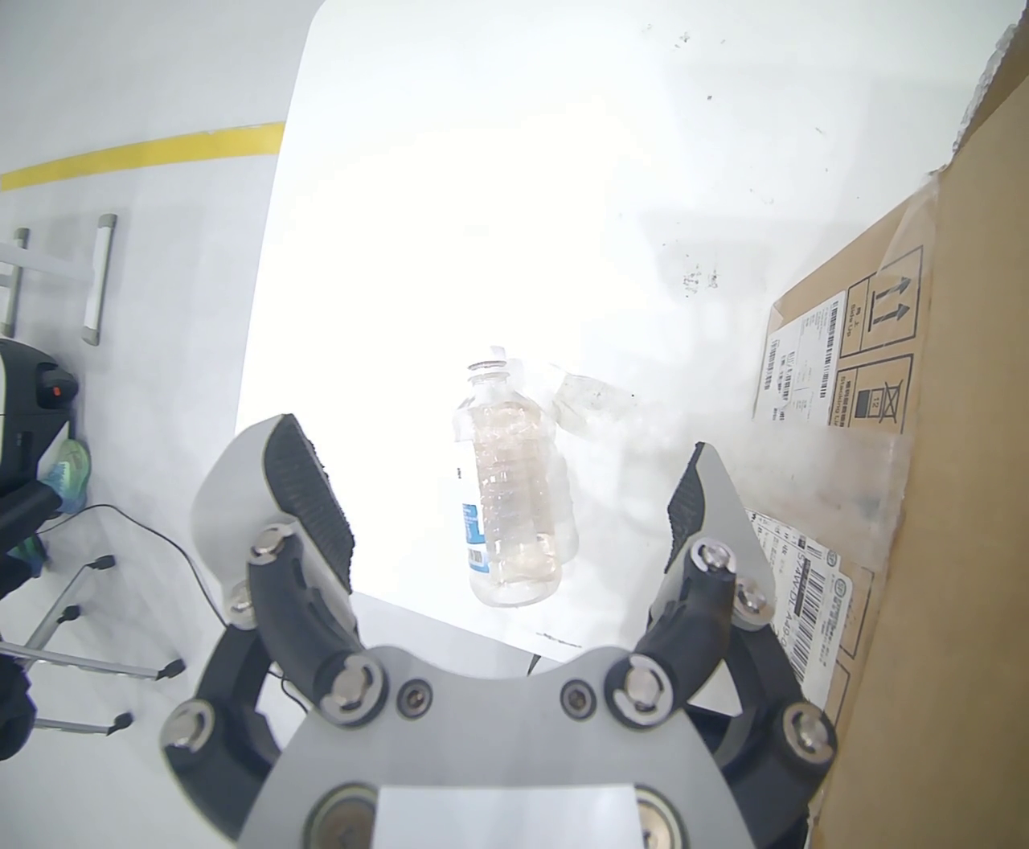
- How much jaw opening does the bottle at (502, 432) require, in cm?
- 6.7 centimetres.
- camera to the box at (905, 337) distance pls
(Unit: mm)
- 108 millimetres.
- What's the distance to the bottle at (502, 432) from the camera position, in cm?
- 27.7 centimetres.
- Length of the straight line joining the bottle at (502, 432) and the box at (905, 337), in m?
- 0.210 metres.
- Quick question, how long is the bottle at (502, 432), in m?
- 0.196 metres.
